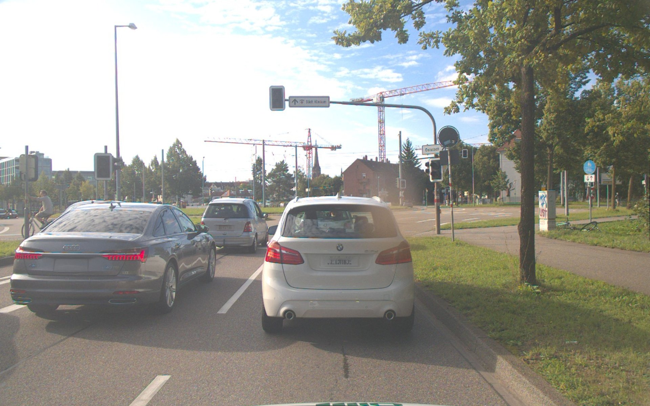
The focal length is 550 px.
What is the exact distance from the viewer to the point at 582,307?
22.5 feet

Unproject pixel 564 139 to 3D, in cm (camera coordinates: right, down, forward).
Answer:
(1414, -346, 3293)

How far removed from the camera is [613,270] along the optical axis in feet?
32.9

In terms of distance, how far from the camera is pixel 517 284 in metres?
8.14

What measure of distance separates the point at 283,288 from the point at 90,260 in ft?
8.12

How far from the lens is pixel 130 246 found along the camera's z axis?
6677 millimetres

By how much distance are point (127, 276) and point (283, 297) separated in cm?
210

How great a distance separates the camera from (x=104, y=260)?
21.5 feet

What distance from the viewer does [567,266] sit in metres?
10.8

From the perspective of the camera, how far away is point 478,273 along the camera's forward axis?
975 centimetres

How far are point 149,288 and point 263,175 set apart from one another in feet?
211

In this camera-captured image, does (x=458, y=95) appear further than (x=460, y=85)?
No

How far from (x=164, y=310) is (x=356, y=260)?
2.96 m

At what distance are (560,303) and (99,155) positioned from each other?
18.4 m

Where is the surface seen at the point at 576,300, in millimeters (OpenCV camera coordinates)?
(3194, 1255, 7105)

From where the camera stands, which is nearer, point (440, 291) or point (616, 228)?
point (440, 291)

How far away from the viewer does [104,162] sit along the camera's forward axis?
68.6ft

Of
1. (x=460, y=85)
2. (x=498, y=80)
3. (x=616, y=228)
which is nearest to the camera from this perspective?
(x=498, y=80)

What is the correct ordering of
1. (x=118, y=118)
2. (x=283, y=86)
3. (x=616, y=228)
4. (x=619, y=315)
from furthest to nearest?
(x=118, y=118), (x=283, y=86), (x=616, y=228), (x=619, y=315)

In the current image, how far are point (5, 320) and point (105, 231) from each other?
147 centimetres

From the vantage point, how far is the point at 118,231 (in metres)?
6.64

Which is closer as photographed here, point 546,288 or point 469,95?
point 546,288

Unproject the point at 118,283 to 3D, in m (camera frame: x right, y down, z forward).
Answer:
(-2.49, 0.94, 6.44)
